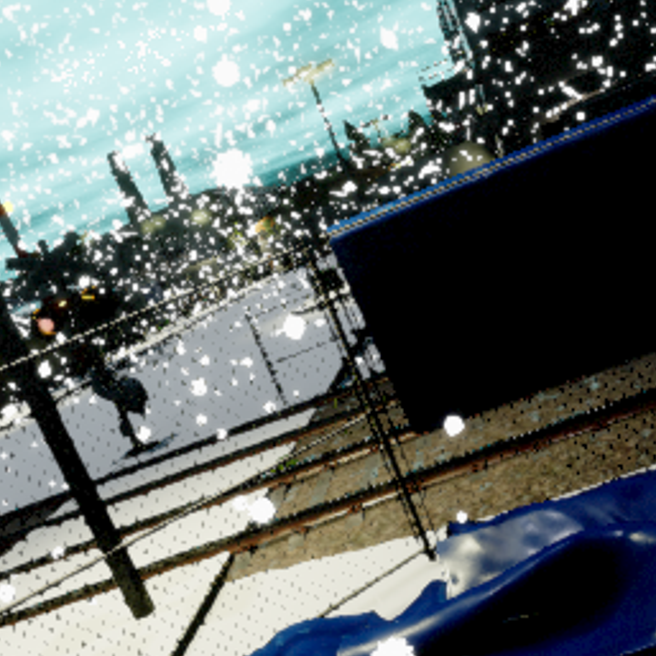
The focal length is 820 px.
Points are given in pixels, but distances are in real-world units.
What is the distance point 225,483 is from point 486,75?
38.7 metres

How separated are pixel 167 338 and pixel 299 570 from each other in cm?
5694

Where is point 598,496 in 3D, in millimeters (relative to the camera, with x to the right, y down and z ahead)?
(2211, 1391, 6446)

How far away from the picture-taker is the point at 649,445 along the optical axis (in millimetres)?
7858

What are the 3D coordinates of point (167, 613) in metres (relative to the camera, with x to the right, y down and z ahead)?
(-1.67, 3.03, 8.39)

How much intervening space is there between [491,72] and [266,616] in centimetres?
4305

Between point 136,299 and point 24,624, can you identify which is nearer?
point 24,624

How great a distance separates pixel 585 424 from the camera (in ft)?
28.5

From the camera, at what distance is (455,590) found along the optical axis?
6429 millimetres

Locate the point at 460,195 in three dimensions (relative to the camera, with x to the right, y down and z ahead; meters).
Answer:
(1.09, -1.04, 6.72)

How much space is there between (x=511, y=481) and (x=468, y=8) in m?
42.4

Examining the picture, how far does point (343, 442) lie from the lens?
12823mm

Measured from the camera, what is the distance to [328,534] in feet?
29.6

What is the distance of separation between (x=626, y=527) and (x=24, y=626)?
301 inches

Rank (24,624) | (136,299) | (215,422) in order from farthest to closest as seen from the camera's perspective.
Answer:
1. (136,299)
2. (215,422)
3. (24,624)

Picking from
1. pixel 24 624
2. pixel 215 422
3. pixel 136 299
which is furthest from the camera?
pixel 136 299

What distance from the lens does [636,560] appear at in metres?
5.24

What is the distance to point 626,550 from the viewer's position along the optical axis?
532 centimetres

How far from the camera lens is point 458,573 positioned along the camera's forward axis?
258 inches

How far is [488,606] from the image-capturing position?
528cm

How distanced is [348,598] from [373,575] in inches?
27.4
